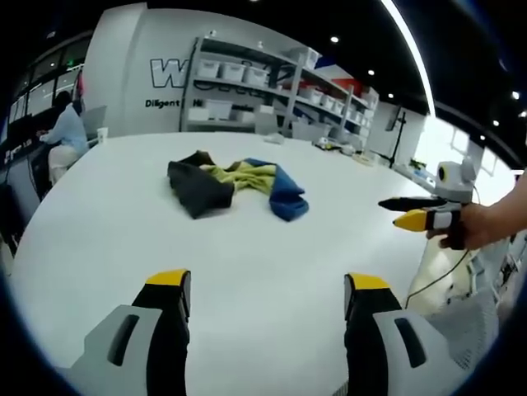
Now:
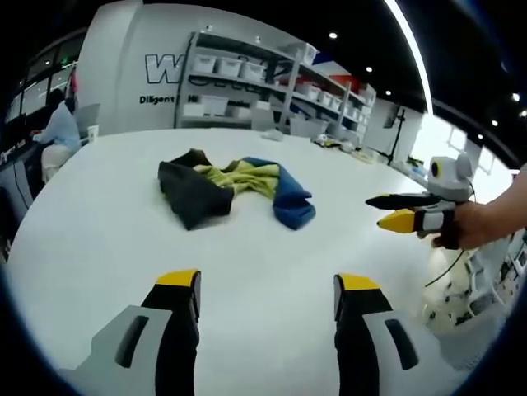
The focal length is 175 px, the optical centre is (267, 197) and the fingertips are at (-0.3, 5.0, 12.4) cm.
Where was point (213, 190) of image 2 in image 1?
[216, 186]
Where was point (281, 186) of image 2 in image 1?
[277, 183]
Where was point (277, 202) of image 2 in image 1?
[272, 197]
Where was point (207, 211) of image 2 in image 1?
[211, 204]
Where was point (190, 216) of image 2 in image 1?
[196, 207]
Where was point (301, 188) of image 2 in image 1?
[295, 185]
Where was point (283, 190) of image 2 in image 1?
[278, 187]
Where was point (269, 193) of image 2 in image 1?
[267, 190]
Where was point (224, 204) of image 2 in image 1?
[225, 198]
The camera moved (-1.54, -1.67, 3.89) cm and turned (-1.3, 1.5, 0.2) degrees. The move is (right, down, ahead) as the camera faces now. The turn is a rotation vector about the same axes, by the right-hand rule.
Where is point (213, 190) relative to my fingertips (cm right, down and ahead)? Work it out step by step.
In image 1: (216, 186)
Lens distortion: small
Without the rotation = (216, 186) rotated by (1.3, -1.5, -0.2) degrees = (211, 182)
Disparity in y = 182 - 190 = -8 px, too small to triangulate
Estimated depth ≈ 27.7 cm
Right of the camera ≈ -8.7 cm
Down from the camera ≈ -1.1 cm
From the fingertips = (right, down, depth) - fingertips = (-8.7, -1.1, 27.7) - (-0.3, 5.0, 12.4) = (-8.4, -6.1, 15.3) cm
Between the fingers? no
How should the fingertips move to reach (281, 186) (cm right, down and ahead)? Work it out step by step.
In image 1: (277, 183)
Lens distortion: small
Without the rotation = (277, 183) rotated by (1.3, -1.5, -0.2) degrees = (272, 179)
Disparity in x = 272 - 281 = -9 px, too small to triangulate
Estimated depth ≈ 34.2 cm
Right of the camera = (x - centre x) · depth / focal length = (281 - 267) · 34.2 / 175 = 2.7 cm
Down from the camera = (y - centre y) · depth / focal length = (186 - 197) · 34.2 / 175 = -2.1 cm
From the fingertips = (right, down, depth) - fingertips = (2.7, -2.1, 34.2) - (-0.3, 5.0, 12.4) = (3.0, -7.1, 21.8) cm
Between the fingers? no
